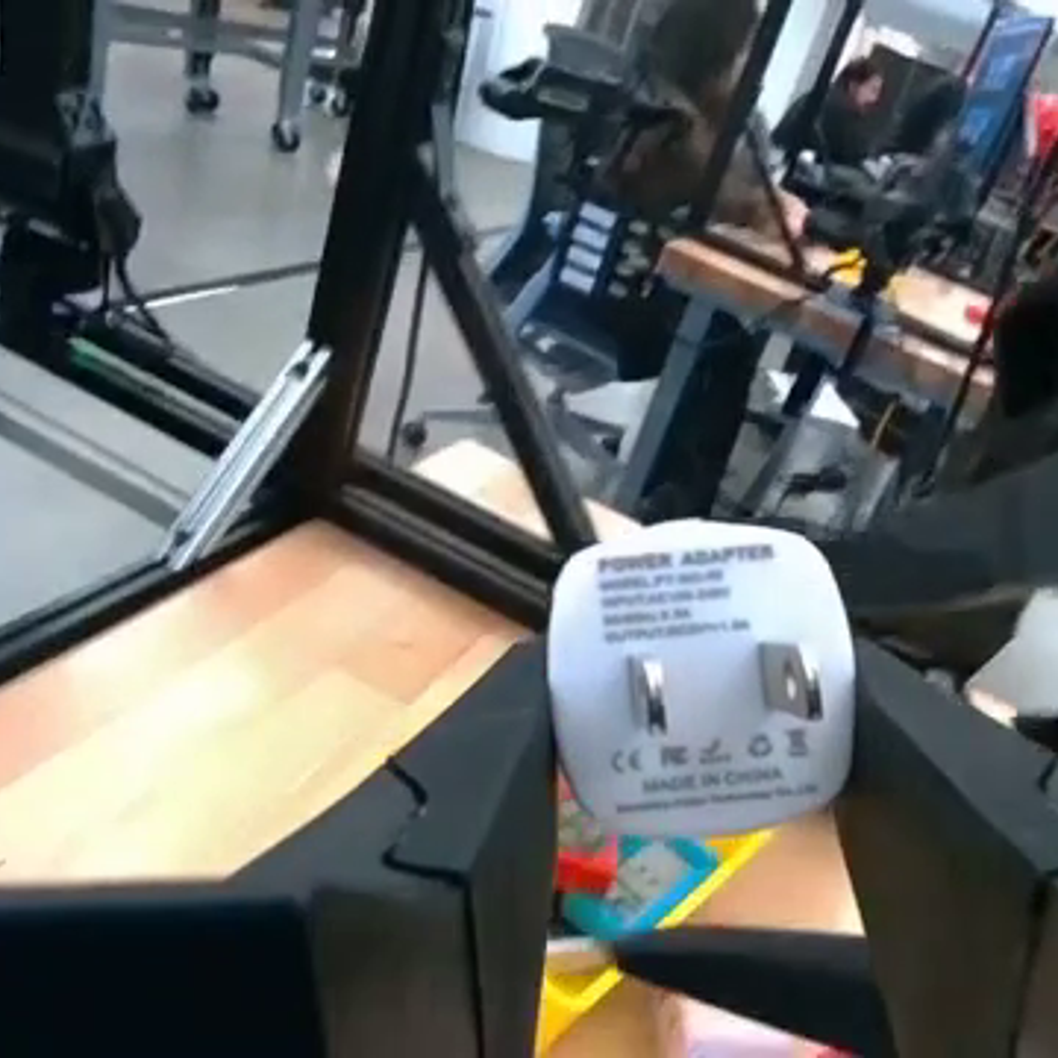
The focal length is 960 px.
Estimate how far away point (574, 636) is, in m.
0.096
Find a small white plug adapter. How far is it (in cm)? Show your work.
Location: (703, 674)
Edge pixels: (700, 521), (700, 839)
Size in pixels = 839 - 521 = 318 px
Actual size: about 3.1 cm
Depth = focal length * actual size / size in pixels = 960 * 3.1 / 318 = 9.4 cm
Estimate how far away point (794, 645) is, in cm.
9.4
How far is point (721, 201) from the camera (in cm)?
190.0
